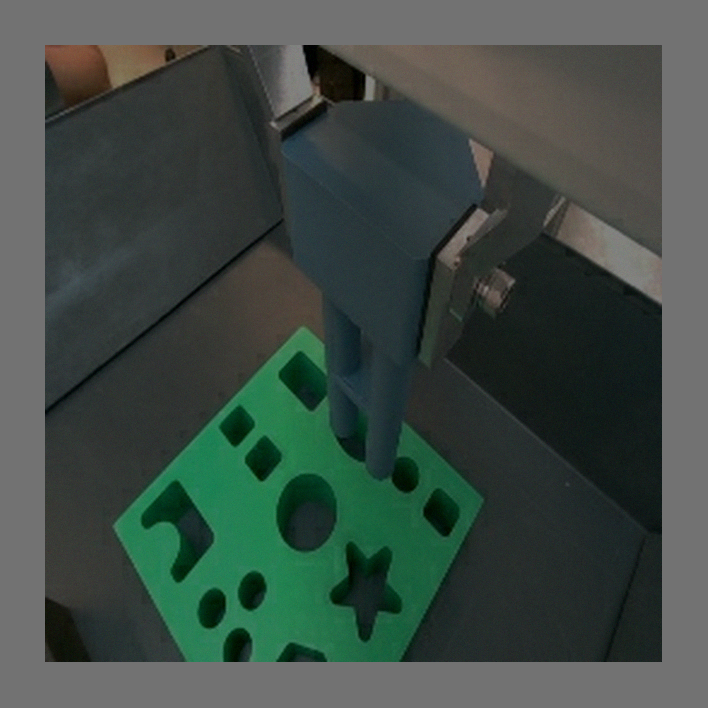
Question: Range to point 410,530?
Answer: 31.6cm.

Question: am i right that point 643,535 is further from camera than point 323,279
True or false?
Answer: True.

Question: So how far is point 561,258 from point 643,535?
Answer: 22.5cm.

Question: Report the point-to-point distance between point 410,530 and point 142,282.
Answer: 39.6cm.

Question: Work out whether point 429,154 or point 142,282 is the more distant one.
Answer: Point 142,282.

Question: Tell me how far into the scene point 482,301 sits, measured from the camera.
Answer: 12.1cm.

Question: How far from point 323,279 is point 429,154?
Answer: 5.3cm.

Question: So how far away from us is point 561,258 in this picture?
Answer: 31.3cm.

